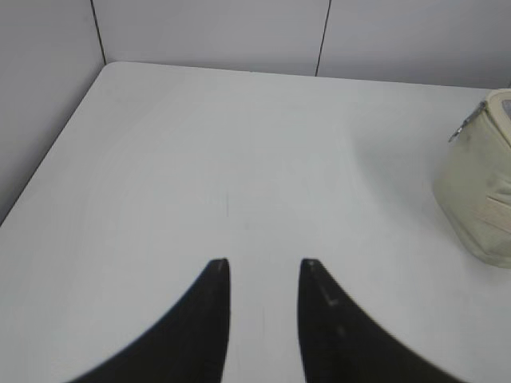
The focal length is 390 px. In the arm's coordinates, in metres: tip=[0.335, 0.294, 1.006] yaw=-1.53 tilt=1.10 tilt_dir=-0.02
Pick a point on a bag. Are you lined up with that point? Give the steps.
Bag: pixel (479, 199)
Going straight down, the gripper lands: below the image
Error right in the image ≈ 0.247 m
Error up in the image ≈ 0.204 m
Image right, in the arm's axes = (cos(yaw), sin(yaw)) = (cos(-1.53), sin(-1.53)) = (0.041, -0.999)
Image up, in the arm's axes = (-sin(yaw), cos(yaw)) = (0.999, 0.041)
Move = error right × image right + error up × image up = 0.247 × (0.041, -0.999) + 0.204 × (0.999, 0.041) = (0.214, -0.238) m
New position = tip + move = (0.335, 0.294) + (0.214, -0.238) = (0.549, 0.056) m
Distance to move = √(0.214² + (-0.238)²) = 0.320 m
Lined up (within 0.02 m)? 0.320 ≥ 0.02, so no
